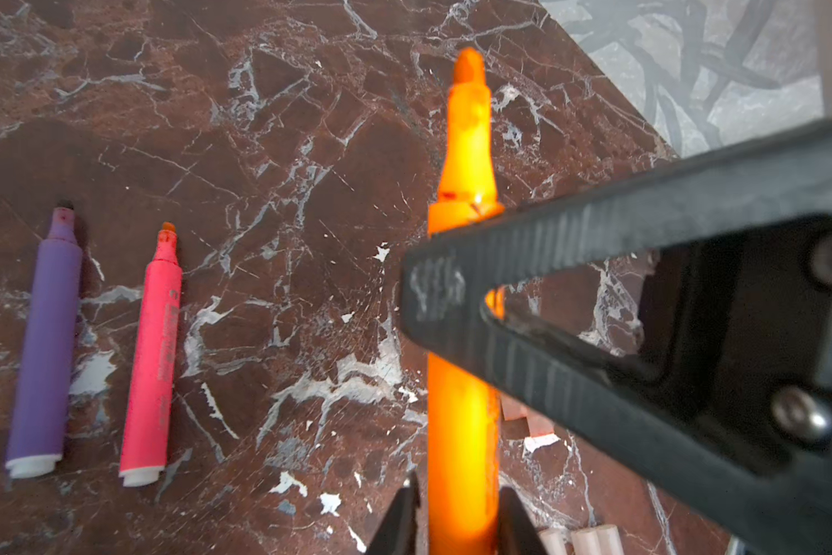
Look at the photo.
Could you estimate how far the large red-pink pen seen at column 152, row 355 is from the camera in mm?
About 175 millimetres.
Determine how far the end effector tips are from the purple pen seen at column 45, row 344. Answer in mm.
About 194 millimetres.
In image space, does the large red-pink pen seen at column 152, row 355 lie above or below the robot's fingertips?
Above.
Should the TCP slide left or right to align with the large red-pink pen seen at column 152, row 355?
Left.
